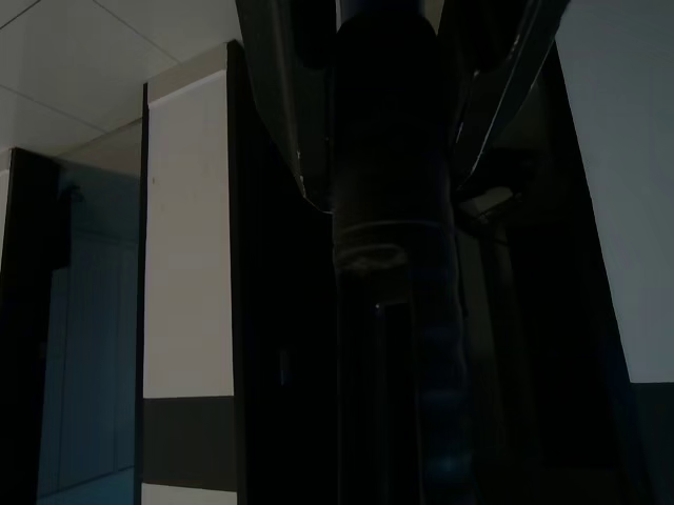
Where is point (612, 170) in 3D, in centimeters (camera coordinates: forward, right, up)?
(56.3, 37.1, 12.1)

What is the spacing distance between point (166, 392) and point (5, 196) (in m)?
0.868

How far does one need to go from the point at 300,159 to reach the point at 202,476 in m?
0.857

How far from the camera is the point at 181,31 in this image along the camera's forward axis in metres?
0.909

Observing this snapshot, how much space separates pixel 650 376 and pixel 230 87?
0.882 metres

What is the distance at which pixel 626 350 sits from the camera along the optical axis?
1.699ft

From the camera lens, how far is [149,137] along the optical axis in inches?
38.29

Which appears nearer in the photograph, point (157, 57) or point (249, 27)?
point (249, 27)

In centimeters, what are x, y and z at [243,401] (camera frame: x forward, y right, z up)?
(76.1, -17.5, -25.9)

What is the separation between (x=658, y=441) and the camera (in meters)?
0.489

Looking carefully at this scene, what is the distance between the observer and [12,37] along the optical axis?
876mm

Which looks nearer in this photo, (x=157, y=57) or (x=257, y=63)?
(x=257, y=63)

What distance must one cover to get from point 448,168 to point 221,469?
829 mm

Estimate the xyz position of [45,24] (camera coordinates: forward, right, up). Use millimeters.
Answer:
(856, -610, 488)

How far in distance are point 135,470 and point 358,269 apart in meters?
0.983

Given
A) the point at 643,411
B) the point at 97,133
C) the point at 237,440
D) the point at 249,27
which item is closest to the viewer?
the point at 249,27

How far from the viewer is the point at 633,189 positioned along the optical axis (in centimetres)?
54.8

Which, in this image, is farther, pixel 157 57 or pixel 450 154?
pixel 157 57

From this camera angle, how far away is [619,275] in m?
0.537

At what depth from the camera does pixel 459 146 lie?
0.075 meters

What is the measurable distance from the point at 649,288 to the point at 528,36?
1.931ft

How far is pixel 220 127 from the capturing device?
886mm

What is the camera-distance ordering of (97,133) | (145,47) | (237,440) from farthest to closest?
(97,133)
(145,47)
(237,440)
